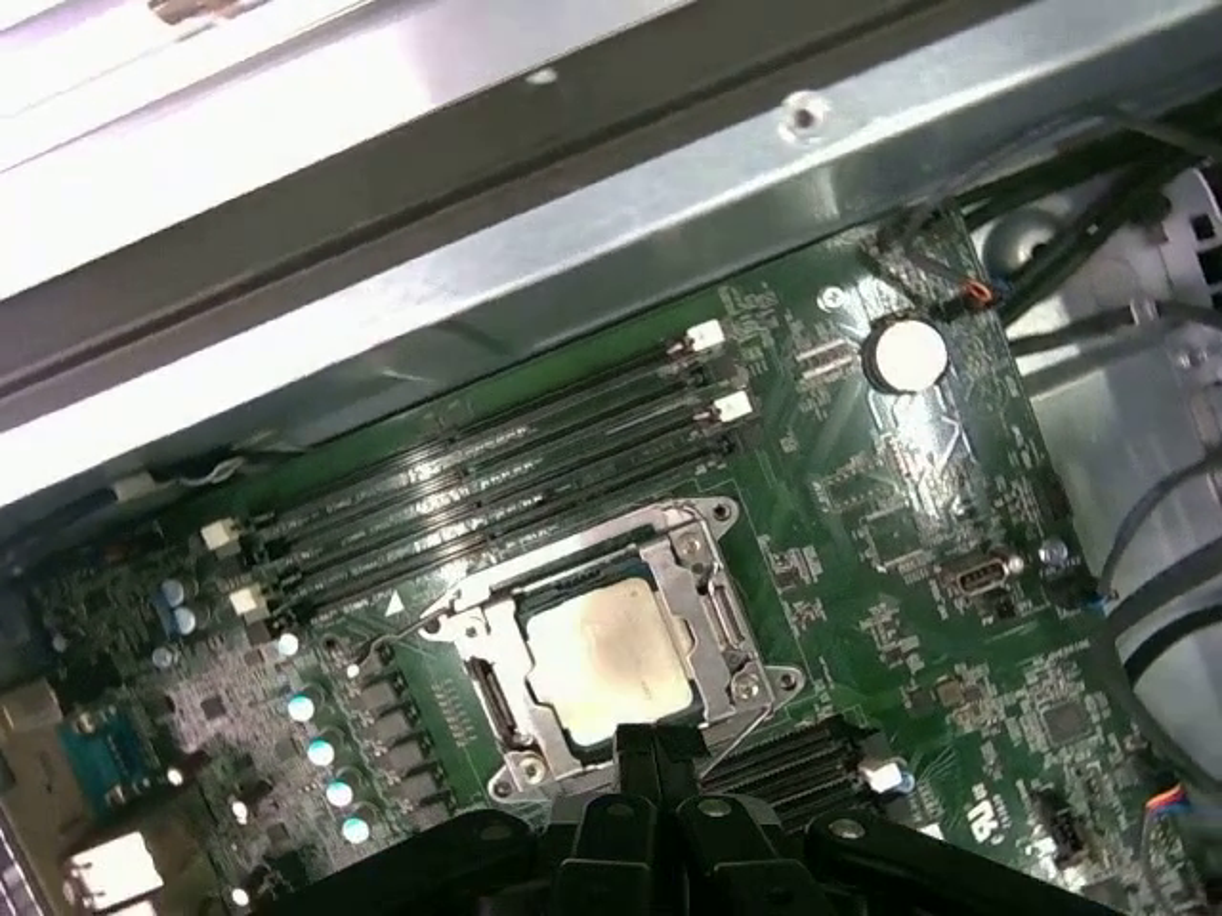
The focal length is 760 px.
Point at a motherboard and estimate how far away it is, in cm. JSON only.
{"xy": [760, 516], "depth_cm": 22.7}
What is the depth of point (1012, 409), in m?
0.223
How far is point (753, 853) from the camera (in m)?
0.102
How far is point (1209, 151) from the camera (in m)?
0.204
